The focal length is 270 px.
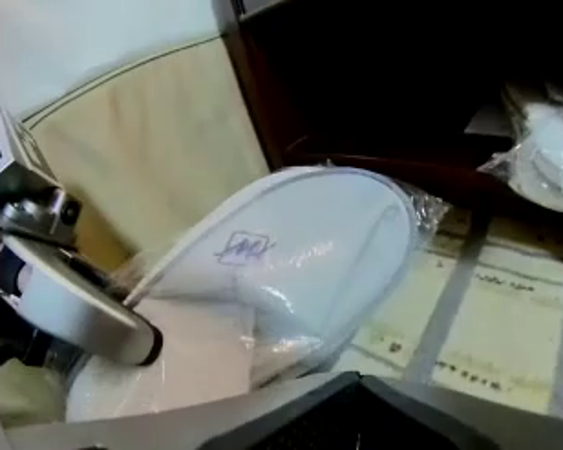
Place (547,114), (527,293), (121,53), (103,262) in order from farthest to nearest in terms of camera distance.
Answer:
(103,262) > (121,53) > (527,293) > (547,114)

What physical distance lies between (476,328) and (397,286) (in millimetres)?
96

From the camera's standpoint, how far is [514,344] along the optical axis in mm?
176

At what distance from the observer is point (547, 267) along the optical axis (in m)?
0.212

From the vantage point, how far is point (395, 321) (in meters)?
0.250

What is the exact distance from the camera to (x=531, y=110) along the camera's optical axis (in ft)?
0.581

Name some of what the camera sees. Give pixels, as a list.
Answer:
- pack (291, 238)

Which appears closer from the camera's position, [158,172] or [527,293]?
[527,293]

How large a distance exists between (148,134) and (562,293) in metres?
0.500

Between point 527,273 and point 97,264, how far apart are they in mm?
496

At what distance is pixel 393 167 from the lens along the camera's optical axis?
0.920ft

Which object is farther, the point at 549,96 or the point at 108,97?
the point at 108,97

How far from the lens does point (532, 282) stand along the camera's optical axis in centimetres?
21.0

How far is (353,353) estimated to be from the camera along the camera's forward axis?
24.1 centimetres

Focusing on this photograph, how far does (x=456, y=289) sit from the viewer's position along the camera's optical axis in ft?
0.810

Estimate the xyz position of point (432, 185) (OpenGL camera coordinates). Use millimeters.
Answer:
(155, 43, -257)

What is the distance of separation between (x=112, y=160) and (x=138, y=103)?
71 mm

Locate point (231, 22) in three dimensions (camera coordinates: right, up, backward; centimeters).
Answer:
(-7.5, 25.3, -31.6)
